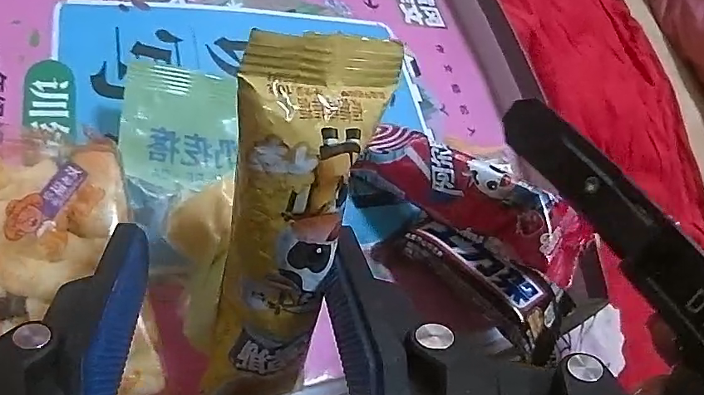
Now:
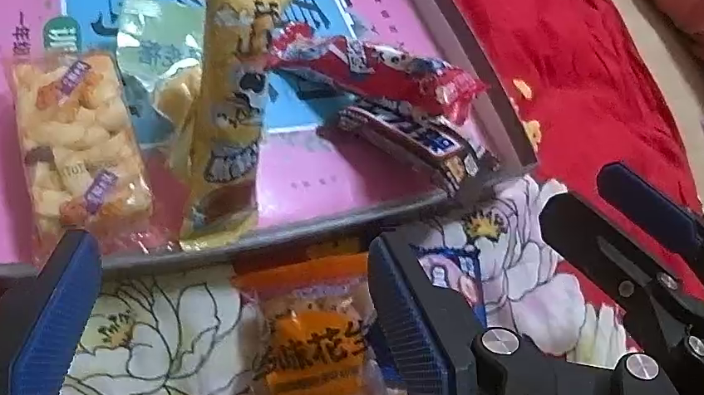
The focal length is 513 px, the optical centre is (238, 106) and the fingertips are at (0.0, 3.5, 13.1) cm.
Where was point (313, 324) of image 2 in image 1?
out of view
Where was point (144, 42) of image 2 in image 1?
[156, 132]
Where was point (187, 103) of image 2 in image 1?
[213, 241]
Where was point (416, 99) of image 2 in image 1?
[509, 239]
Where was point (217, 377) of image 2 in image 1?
out of view
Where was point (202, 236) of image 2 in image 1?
out of view
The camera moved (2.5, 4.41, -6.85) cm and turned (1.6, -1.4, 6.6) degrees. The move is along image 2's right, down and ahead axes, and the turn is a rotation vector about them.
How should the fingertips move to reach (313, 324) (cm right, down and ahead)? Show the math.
In image 1: out of view, so can't triangulate
Depth by eye ≈ 17.4 cm
Right of the camera ≈ 2.7 cm
Down from the camera ≈ 8.0 cm
From the fingertips = (right, down, depth) - fingertips = (2.7, 8.0, 17.4) - (0.0, 3.5, 13.1) = (2.7, 4.5, 4.3) cm
Between the fingers? no
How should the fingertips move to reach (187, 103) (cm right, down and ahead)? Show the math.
In image 1: (213, 241)
Lens distortion: small
With the camera's turn undone = (213, 241) rotated by (-1.6, 1.4, -6.6) degrees = (242, 258)
Disparity in y = 258 - 103 = 155 px
Pixels from centre = 258 - 106 = 152 px
Depth = (focal length × move down - pixels from centre × move ahead) / disparity = (513 × 4.41 - 152 × (-6.85)) / 155 = (2262.33 - (-1041.2)) / 155 = 3303.53 / 155 = 21.3 cm
Right of the camera = (x - centre x) × depth / focal length = (187 - 238) × 21.3 / 513 = -2.1 cm
Down from the camera = (y - centre y) × depth / focal length = (103 - 106) × 21.3 / 513 = -0.1 cm
From the fingertips = (right, down, depth) - fingertips = (-2.1, -0.1, 21.3) - (0.0, 3.5, 13.1) = (-2.1, -3.6, 8.2) cm
Between the fingers? no
